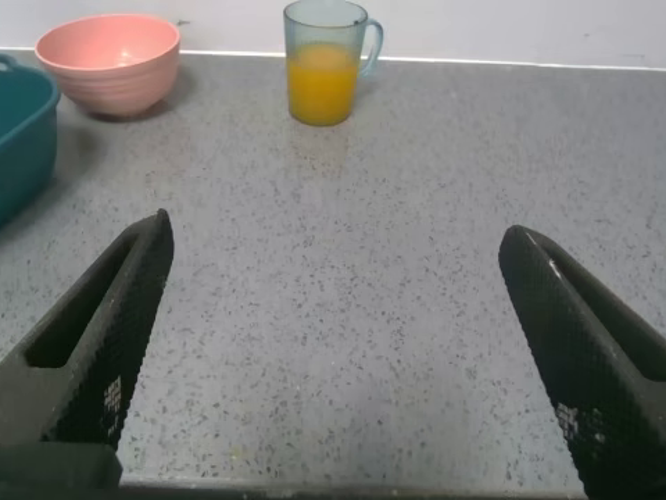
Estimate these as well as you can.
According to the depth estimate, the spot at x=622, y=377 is 3.1 inches from the camera.
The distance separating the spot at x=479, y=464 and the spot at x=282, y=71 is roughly 20.2 inches.
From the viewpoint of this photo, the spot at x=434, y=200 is 16.7 inches away.
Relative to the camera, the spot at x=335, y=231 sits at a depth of 15.1 inches.
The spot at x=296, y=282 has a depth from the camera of 13.4 inches.
